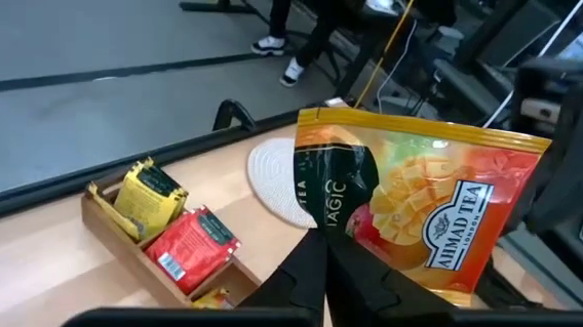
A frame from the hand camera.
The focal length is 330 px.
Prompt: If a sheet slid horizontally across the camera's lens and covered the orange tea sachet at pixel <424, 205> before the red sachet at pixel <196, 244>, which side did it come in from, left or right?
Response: right

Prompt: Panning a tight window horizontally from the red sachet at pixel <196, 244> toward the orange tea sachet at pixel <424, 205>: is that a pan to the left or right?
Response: right

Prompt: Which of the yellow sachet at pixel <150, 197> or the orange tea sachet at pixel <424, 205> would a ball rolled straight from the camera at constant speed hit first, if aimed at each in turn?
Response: the orange tea sachet

